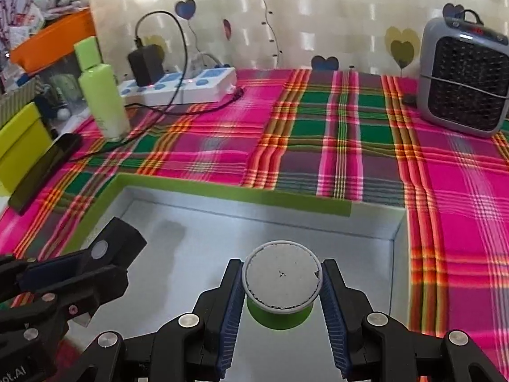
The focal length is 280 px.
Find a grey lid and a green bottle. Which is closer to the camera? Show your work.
Grey lid: pixel (280, 280), depth ≈ 10.8 cm
Green bottle: pixel (100, 89), depth ≈ 28.0 cm
Depths: 10.8 < 28.0
Closer: grey lid
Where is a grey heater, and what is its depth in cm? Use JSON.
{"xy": [466, 82], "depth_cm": 22.6}
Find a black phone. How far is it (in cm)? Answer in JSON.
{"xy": [44, 171], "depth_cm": 29.4}
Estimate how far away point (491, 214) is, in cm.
19.0
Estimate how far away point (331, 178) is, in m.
0.235
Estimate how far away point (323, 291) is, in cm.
10.6
